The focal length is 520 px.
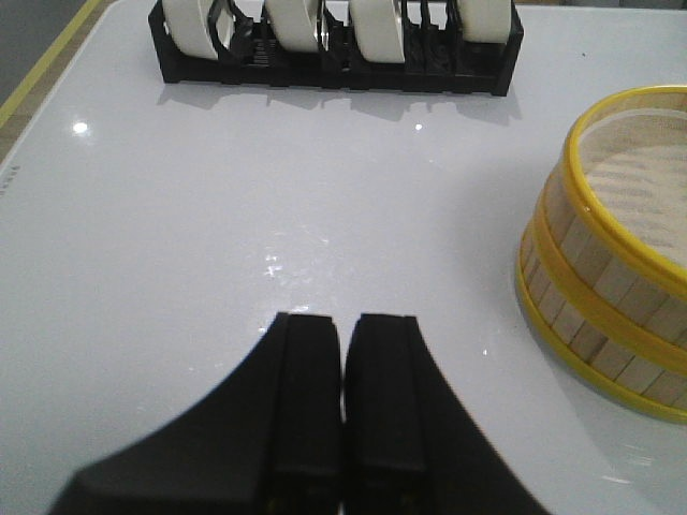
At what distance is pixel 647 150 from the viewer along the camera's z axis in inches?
15.95

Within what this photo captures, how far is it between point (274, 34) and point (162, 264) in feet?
1.07

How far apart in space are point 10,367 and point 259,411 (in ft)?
1.26

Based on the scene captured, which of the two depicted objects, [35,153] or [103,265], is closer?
[103,265]

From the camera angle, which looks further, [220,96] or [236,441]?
[220,96]

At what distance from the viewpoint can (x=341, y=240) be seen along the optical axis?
465 millimetres

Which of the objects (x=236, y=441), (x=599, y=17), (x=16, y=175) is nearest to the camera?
(x=236, y=441)

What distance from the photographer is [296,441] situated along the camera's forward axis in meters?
0.08

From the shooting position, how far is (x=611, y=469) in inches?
13.39

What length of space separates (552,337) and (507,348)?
33 mm

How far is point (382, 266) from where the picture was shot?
0.45 metres

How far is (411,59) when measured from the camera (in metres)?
0.62

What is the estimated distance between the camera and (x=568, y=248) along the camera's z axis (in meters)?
0.35

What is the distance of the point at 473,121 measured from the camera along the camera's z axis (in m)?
0.58

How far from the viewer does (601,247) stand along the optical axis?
31.6 centimetres

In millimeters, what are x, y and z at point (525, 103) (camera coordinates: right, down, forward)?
(207, -149, 605)

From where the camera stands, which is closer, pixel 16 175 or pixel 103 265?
pixel 103 265

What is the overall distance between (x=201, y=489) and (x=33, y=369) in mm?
383

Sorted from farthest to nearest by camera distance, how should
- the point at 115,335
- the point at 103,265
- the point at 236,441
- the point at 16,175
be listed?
1. the point at 16,175
2. the point at 103,265
3. the point at 115,335
4. the point at 236,441

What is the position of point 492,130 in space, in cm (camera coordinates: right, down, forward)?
(16.0, -11.2, 57.2)

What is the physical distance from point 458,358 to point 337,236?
0.15m

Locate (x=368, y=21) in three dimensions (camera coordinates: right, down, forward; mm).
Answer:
(26, -226, 564)

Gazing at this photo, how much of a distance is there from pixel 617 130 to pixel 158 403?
15.17 inches
